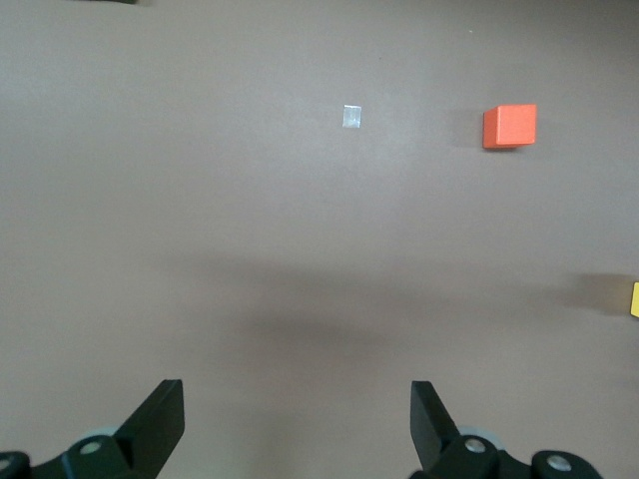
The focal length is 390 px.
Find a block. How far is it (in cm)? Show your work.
Location: (509, 124)
Edges: (510, 105), (510, 148)
Size in the image = 148 - 105 = 43 px
Physical size ~ 5.4 cm
Distance from the camera = focal length * physical size / size in the image = 390 * 5.4 / 43 = 49.0 cm
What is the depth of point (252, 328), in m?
0.592
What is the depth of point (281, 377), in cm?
60.2
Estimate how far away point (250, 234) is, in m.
0.571
